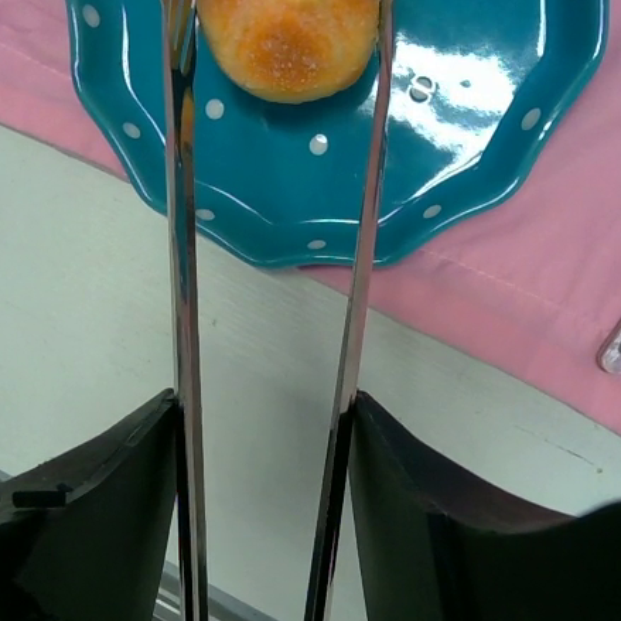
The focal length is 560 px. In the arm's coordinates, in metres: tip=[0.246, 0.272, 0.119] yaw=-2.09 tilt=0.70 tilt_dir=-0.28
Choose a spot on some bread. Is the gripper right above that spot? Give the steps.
Bread: at (290, 47)
Spot straight below the gripper: (320, 331)
Error right in the picture ≈ -0.004 m
Error up in the picture ≈ 0.102 m
Picture right, in the arm's axes = (cos(yaw), sin(yaw)) = (cos(-2.09), sin(-2.09)) = (-0.496, -0.868)
Picture up, in the arm's axes = (-sin(yaw), cos(yaw)) = (0.868, -0.496)
Move = error right · picture right + error up · picture up = -0.004 · (-0.496, -0.868) + 0.102 · (0.868, -0.496) = (0.091, -0.047) m
Goal = tip + move = (0.246, 0.272) + (0.091, -0.047) = (0.337, 0.225) m
Distance to move = √(0.091² + (-0.047)²) = 0.102 m
Lined up (within 0.02 m)? 0.102 ≥ 0.02, so no
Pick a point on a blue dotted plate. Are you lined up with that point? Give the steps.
Blue dotted plate: at (491, 68)
Spot straight below the gripper: (320, 331)
Error right in the picture ≈ 0.063 m
Error up in the picture ≈ 0.104 m
Picture right, in the arm's axes = (cos(yaw), sin(yaw)) = (cos(-2.09), sin(-2.09)) = (-0.496, -0.868)
Picture up, in the arm's axes = (-sin(yaw), cos(yaw)) = (0.868, -0.496)
Move = error right · picture right + error up · picture up = 0.063 · (-0.496, -0.868) + 0.104 · (0.868, -0.496) = (0.059, -0.106) m
Goal = tip + move = (0.246, 0.272) + (0.059, -0.106) = (0.305, 0.166) m
Distance to move = √(0.059² + (-0.106)²) = 0.121 m
Lined up (within 0.02 m)? 0.121 ≥ 0.02, so no
